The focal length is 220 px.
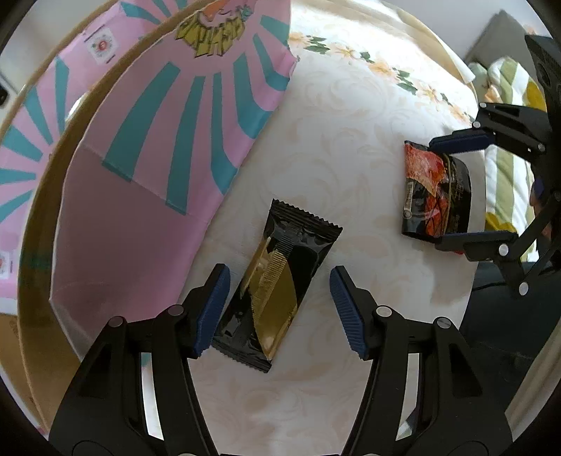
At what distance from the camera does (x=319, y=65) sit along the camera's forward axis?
153 millimetres

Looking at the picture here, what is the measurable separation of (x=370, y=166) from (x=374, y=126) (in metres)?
0.04

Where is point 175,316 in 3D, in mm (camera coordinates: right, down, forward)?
(-39, 34, 70)

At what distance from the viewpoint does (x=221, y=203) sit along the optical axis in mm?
129

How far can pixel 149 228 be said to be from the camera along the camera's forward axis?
0.246 ft

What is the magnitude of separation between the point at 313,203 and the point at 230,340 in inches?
3.79

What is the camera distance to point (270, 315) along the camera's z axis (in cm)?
10.8

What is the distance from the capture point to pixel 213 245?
125 mm

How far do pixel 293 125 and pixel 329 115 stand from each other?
3.0 centimetres

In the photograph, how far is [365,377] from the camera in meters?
0.11

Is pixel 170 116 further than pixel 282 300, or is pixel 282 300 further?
pixel 282 300

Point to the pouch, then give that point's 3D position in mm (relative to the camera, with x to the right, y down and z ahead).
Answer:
(435,196), at (103, -19, 116)

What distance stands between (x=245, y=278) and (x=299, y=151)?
0.09 meters

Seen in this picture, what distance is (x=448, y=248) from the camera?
10.9 cm

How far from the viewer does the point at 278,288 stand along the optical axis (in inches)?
4.32

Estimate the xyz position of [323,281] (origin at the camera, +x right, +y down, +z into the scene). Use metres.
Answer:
(0.025, 0.032, 0.122)

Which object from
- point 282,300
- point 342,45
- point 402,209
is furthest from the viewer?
point 342,45

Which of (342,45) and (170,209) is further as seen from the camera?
(342,45)
